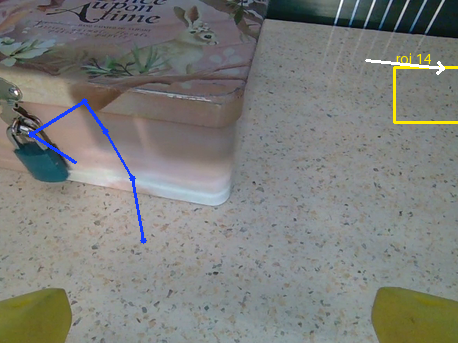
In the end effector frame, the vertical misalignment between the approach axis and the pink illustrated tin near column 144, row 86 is fifty-three millimetres up.
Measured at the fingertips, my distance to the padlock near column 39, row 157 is one hundred fifty millimetres.
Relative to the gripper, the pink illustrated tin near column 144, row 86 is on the left.
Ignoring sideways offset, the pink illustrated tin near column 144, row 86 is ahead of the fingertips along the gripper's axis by eighty-one millimetres.
